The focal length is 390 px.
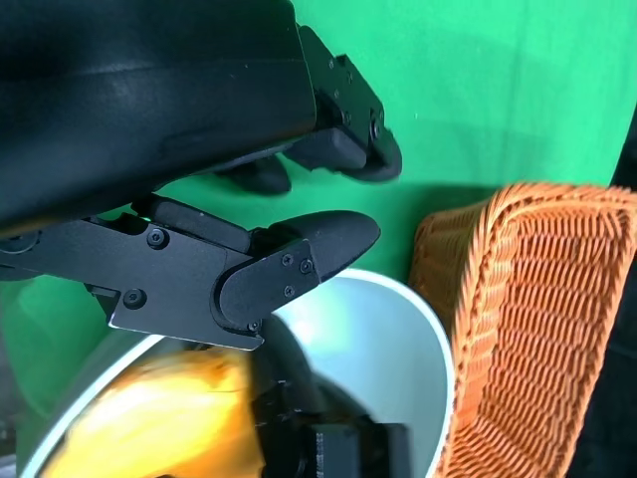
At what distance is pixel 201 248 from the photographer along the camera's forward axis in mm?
107

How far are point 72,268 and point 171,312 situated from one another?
0.026m

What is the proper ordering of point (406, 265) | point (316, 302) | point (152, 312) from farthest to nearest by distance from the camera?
point (406, 265)
point (316, 302)
point (152, 312)

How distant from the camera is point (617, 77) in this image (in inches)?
14.04

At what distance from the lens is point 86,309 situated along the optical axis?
182 millimetres

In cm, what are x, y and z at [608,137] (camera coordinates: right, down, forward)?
(27.4, -9.9, 37.4)

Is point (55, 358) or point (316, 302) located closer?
point (55, 358)

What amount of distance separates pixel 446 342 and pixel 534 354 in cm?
17.0

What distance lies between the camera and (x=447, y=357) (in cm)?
20.5

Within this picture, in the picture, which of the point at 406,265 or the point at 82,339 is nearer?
the point at 82,339

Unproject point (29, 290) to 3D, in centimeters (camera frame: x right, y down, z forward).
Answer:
(-12.9, 2.2, 16.8)

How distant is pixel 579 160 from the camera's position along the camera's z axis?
357 millimetres

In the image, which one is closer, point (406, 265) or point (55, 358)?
point (55, 358)

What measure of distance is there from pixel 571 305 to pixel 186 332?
304 mm

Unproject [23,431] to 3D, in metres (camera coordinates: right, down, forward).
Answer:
(-0.141, 0.090, 0.181)

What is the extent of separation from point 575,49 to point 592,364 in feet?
0.829

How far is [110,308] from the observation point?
99mm

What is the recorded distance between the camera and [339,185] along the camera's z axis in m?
0.232

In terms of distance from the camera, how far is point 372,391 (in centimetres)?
25.5

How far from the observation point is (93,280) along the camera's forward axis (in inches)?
3.70

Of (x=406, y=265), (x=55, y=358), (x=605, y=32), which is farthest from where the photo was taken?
(x=605, y=32)

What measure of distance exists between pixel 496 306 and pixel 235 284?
0.280m

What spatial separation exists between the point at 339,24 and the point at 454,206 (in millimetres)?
147
